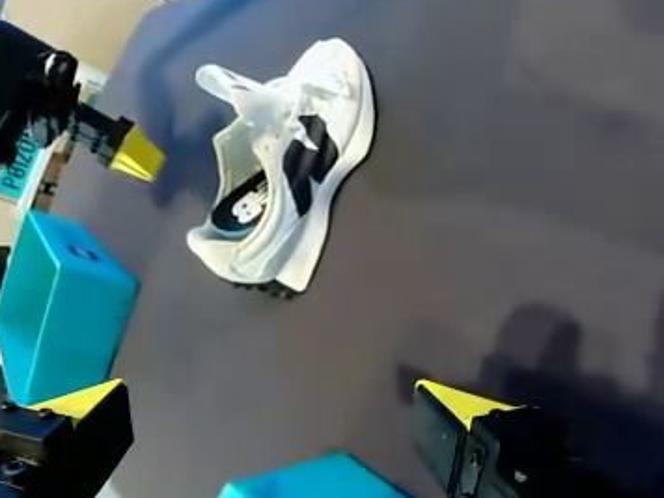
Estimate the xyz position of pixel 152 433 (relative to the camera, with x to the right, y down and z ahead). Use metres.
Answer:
(-0.245, 0.266, 0.472)

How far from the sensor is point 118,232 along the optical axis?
65.0cm

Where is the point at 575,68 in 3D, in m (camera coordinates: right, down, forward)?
(0.242, -0.168, 0.298)

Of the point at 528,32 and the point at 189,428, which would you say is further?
the point at 189,428

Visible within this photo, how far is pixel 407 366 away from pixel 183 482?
1.092ft

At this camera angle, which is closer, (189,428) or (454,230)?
(454,230)

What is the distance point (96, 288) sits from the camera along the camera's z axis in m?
0.51

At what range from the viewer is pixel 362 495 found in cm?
26.9

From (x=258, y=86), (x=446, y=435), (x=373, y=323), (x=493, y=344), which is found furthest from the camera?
(x=373, y=323)

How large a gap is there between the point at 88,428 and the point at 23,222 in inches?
33.27

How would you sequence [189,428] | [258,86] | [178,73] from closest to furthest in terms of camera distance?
1. [258,86]
2. [189,428]
3. [178,73]

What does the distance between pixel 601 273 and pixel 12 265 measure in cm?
99.3

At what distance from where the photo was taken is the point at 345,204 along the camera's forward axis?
0.40 m

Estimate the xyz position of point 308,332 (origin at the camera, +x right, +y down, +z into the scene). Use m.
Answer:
(-0.022, 0.084, 0.388)

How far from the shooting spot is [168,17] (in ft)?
2.69

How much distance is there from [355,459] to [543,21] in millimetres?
472

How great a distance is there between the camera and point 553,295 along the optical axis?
0.28 metres

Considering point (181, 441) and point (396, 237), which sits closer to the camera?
point (396, 237)

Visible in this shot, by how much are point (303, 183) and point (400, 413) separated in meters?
0.22

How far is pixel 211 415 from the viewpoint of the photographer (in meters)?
0.42

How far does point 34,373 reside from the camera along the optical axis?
1.470ft

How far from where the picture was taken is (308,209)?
379 mm

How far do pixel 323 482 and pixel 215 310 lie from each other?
10.31 inches
